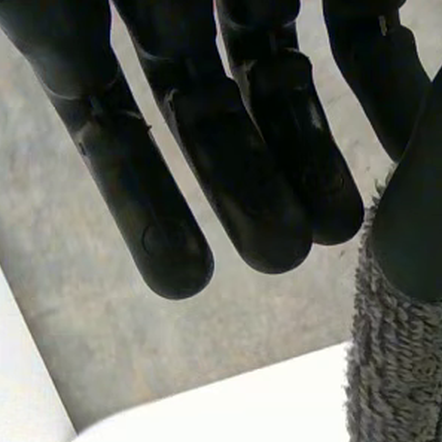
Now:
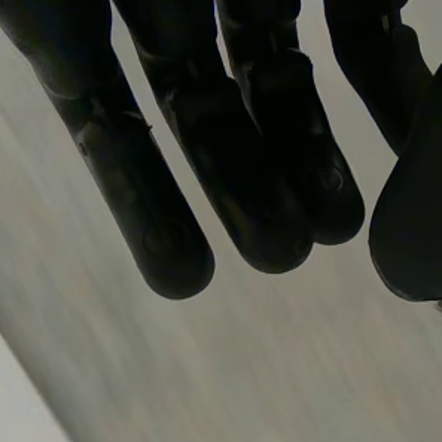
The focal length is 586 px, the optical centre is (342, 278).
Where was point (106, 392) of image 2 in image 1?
[10, 168]
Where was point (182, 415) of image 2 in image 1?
[72, 206]
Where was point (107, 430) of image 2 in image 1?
[5, 201]
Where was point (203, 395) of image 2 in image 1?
[94, 194]
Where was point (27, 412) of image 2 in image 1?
out of view
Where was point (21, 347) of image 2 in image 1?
out of view
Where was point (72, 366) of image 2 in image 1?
out of view
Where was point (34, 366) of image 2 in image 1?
out of view
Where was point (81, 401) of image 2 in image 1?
out of view
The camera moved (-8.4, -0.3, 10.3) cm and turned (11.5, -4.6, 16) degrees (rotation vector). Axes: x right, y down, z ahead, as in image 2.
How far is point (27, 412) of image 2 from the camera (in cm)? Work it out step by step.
Same point in image 1: out of view, so can't triangulate
Estimated depth ≈ 50.0 cm
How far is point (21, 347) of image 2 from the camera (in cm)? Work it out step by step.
Same point in image 1: out of view, so can't triangulate
Estimated depth ≈ 53.3 cm
